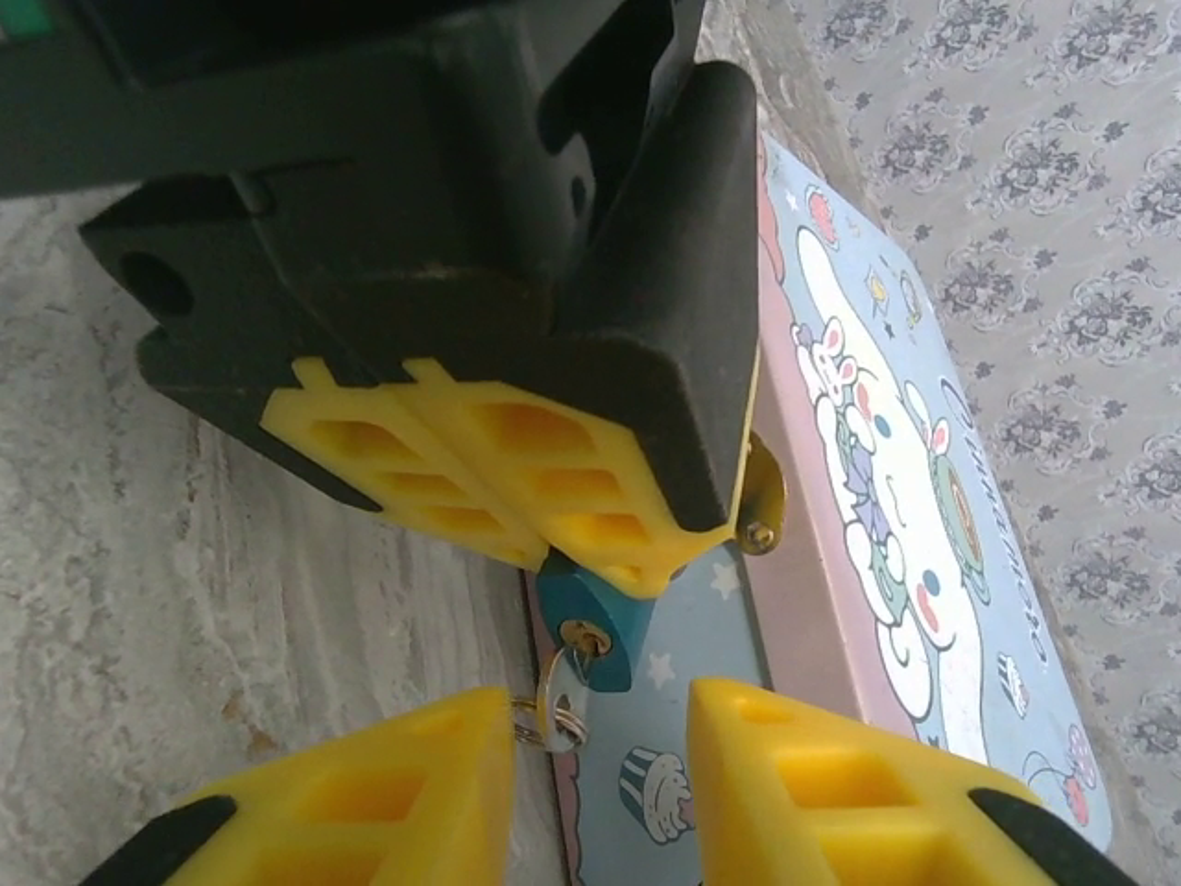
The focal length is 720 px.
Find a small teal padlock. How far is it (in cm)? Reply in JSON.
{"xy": [587, 617], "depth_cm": 10.2}
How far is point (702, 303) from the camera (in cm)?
5.8
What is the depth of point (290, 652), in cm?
12.6
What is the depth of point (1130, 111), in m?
0.441
